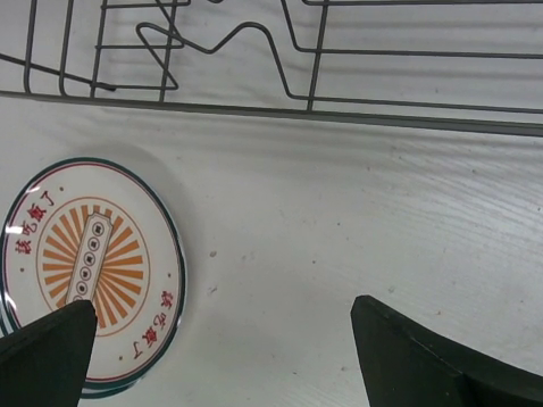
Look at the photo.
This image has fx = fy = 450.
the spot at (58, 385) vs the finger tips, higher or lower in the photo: Lower
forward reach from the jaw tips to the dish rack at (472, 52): 0.19m
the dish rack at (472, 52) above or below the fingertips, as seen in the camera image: Above
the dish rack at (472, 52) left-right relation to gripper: Right
